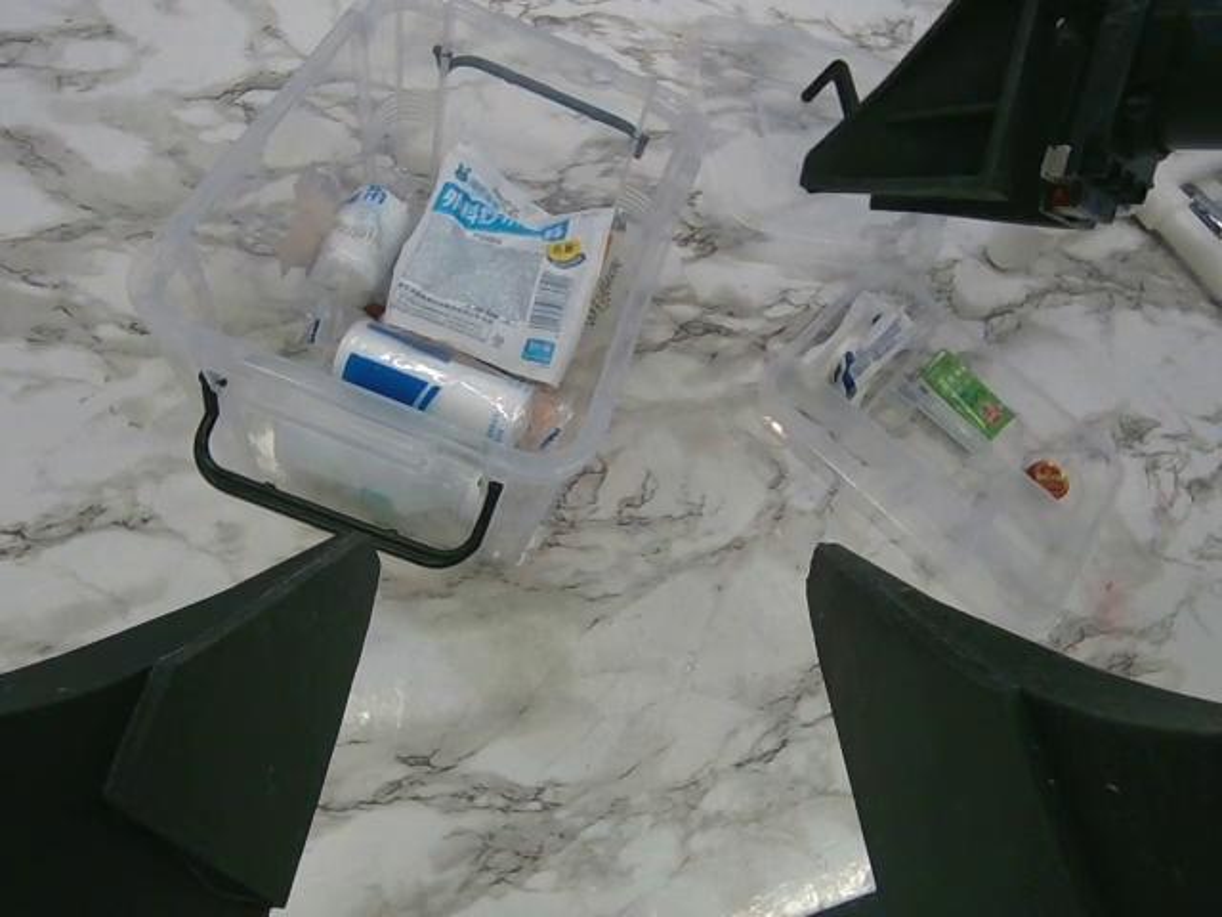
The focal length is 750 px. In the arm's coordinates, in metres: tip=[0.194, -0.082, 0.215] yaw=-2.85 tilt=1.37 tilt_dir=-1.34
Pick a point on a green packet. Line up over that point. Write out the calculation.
Green packet: at (948, 373)
Where the gripper would land: (482, 723)
Error right in the image ~ 0.264 m
Error up in the image ~ 0.210 m
Image right, in the arm's axes = (cos(yaw), sin(yaw)) = (cos(-2.85), sin(-2.85)) = (-0.958, -0.287)
Image up, in the arm's axes = (-sin(yaw), cos(yaw)) = (0.287, -0.958)
Move = error right * image right + error up * image up = 0.264 * (-0.958, -0.287) + 0.210 * (0.287, -0.958) = (-0.193, -0.277) m
Goal = tip + move = (0.194, -0.082) + (-0.193, -0.277) = (0.001, -0.359) m
Length of the move = sqrt((-0.193)**2 + (-0.277)**2) = 0.338 m
Lined up before moving (within 0.02 m)? 0.338 >= 0.02, so no
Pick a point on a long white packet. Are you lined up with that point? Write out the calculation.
Long white packet: at (493, 281)
Where the gripper would land: (482, 723)
Error right in the image ~ -0.015 m
Error up in the image ~ 0.193 m
Image right, in the arm's axes = (cos(yaw), sin(yaw)) = (cos(-2.85), sin(-2.85)) = (-0.958, -0.287)
Image up, in the arm's axes = (-sin(yaw), cos(yaw)) = (0.287, -0.958)
Move = error right * image right + error up * image up = -0.015 * (-0.958, -0.287) + 0.193 * (0.287, -0.958) = (0.070, -0.181) m
Goal = tip + move = (0.194, -0.082) + (0.070, -0.181) = (0.264, -0.263) m
Length of the move = sqrt(0.070**2 + (-0.181)**2) = 0.194 m
Lined up (within 0.02 m)? 0.194 >= 0.02, so no
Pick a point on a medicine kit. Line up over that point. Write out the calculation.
Medicine kit: at (350, 421)
Where the gripper would land: (482, 723)
Error right in the image ~ -0.060 m
Error up in the image ~ 0.078 m
Image right, in the arm's axes = (cos(yaw), sin(yaw)) = (cos(-2.85), sin(-2.85)) = (-0.958, -0.287)
Image up, in the arm's axes = (-sin(yaw), cos(yaw)) = (0.287, -0.958)
Move = error right * image right + error up * image up = -0.060 * (-0.958, -0.287) + 0.078 * (0.287, -0.958) = (0.080, -0.058) m
Goal = tip + move = (0.194, -0.082) + (0.080, -0.058) = (0.274, -0.140) m
Length of the move = sqrt(0.080**2 + (-0.058)**2) = 0.099 m
Lined up before moving (within 0.02 m)? 0.099 >= 0.02, so no
